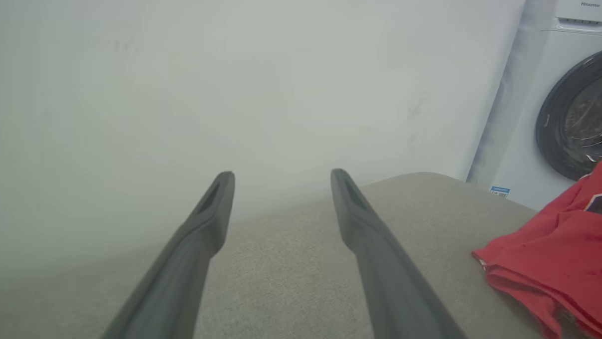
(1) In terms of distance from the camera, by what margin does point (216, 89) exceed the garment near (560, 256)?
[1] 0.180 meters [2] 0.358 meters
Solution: 1
